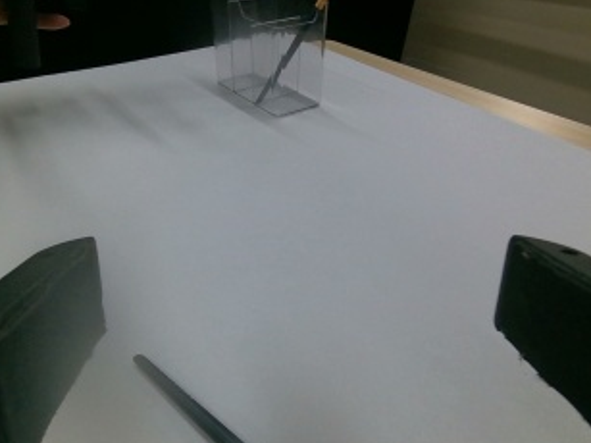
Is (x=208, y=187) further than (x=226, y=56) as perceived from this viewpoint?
No

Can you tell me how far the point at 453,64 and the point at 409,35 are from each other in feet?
0.62

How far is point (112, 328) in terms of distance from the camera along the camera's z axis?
20.7 cm

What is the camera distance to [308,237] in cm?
27.2

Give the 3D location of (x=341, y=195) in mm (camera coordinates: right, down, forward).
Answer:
(33, -19, 313)

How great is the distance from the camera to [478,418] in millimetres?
179

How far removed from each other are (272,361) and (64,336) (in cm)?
14.7

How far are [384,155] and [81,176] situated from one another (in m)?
0.25

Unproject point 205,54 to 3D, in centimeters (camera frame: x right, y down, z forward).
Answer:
(-13.0, -23.8, 58.9)

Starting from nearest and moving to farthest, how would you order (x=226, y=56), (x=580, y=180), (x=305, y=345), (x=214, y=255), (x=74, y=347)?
(x=74, y=347) → (x=305, y=345) → (x=214, y=255) → (x=580, y=180) → (x=226, y=56)

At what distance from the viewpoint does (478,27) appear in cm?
135.8

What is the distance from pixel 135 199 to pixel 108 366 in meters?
0.14

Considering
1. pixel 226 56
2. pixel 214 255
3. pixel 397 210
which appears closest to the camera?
pixel 214 255

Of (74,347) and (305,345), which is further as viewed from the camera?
(305,345)

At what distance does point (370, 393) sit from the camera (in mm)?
186

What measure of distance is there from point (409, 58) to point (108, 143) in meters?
1.40

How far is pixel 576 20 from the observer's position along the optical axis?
1.20m

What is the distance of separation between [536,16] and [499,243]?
50.19 inches

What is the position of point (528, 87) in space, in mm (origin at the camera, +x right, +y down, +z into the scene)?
(707, -408, 1337)

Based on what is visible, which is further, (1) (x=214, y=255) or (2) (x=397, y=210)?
(2) (x=397, y=210)

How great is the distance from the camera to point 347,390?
187mm

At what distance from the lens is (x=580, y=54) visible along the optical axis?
1.22 metres

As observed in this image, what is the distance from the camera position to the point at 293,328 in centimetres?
21.3
